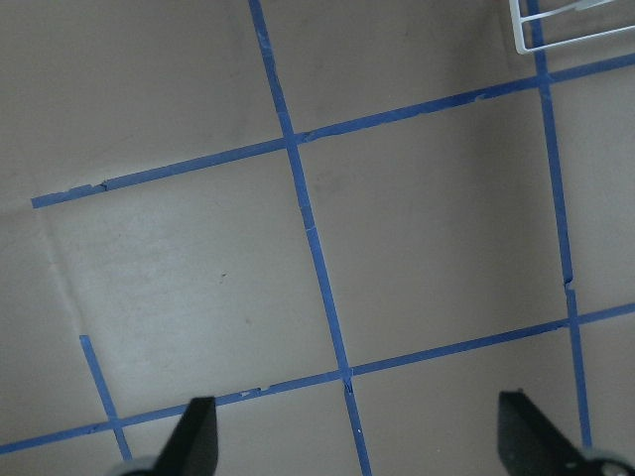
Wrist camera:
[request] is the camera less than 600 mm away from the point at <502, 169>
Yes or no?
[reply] Yes.
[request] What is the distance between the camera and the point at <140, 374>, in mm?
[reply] ~468 mm.
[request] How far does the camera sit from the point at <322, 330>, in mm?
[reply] ~462 mm.
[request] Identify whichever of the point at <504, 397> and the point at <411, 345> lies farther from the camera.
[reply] The point at <411, 345>.
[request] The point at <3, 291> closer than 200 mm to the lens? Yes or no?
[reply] No.
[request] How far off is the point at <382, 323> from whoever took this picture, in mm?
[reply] ~462 mm.
